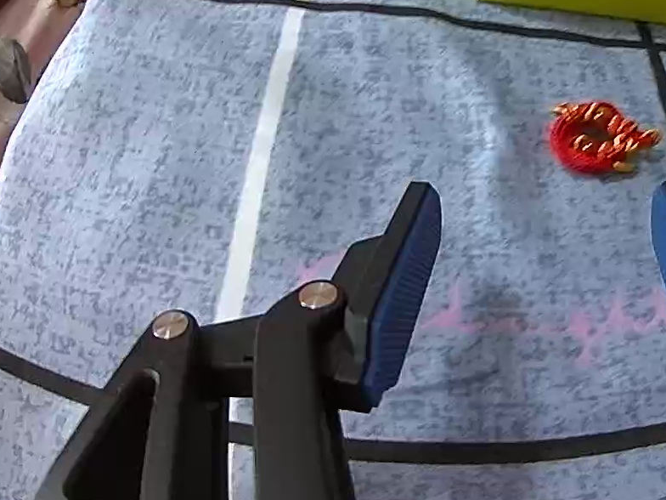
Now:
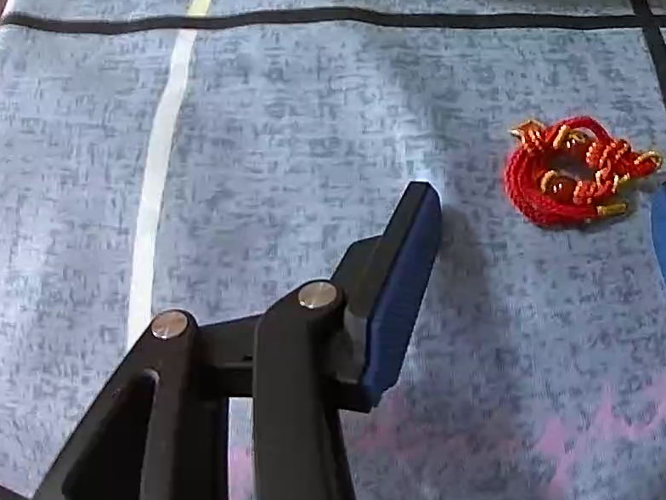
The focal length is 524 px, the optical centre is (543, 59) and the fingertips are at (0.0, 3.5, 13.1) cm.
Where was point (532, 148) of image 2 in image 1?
[570, 116]
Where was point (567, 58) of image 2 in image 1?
[592, 64]
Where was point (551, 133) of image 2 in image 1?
[584, 108]
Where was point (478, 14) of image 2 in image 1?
[527, 27]
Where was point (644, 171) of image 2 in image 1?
[647, 143]
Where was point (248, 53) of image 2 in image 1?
[350, 31]
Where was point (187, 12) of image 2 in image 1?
out of view
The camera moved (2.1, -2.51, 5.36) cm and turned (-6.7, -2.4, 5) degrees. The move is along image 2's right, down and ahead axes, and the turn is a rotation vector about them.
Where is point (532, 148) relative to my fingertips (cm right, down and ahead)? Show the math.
In image 1: (570, 116)
Lens distortion: small
With the camera's turn undone = (570, 116) rotated by (6.7, 2.4, -5) degrees = (594, 51)
Shift in y = 51 − 148 = -97 px
Pixels from centre = 51 − 59 = -8 px
Depth = (focal length × move down − pixels from centre × move ahead) ÷ shift = (524 × (-2.51) − (-8) × 5.36) ÷ (-97) = (-1315.24 − (-42.88)) ÷ (-97) = -1272.36 ÷ (-97) = 13.1 cm
Right of the camera = (x − centre x) × depth ÷ focal length = (532 − 543) × 13.1 ÷ 524 = -0.3 cm
Down from the camera = (y − centre y) × depth ÷ focal length = (148 − 59) × 13.1 ÷ 524 = 2.2 cm
From the fingertips = (right, down, depth) − fingertips = (-0.3, 2.2, 13.1) − (0.0, 3.5, 13.1) = (-0.3, -1.3, 0.0) cm
Between the fingers? maybe
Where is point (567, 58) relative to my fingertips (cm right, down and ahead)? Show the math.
In image 1: (592, 64)
Lens distortion: small
With the camera's turn undone = (592, 64) rotated by (6.7, 2.4, -5) degrees = (612, -3)
Shift in y = -3 − 58 = -61 px
Pixels from centre = -3 − 59 = -62 px
Depth = (focal length × move down − pixels from centre × move ahead) ÷ shift = (524 × (-2.51) − (-62) × 5.36) ÷ (-61) = (-1315.24 − (-332.32)) ÷ (-61) = -982.92 ÷ (-61) = 16.1 cm
Right of the camera = (x − centre x) × depth ÷ focal length = (567 − 543) × 16.1 ÷ 524 = 0.7 cm
Down from the camera = (y − centre y) × depth ÷ focal length = (58 − 59) × 16.1 ÷ 524 = 0.0 cm
From the fingertips = (right, down, depth) − fingertips = (0.7, 0.0, 16.1) − (0.0, 3.5, 13.1) = (0.7, -3.5, 3.0) cm
Between the fingers? no
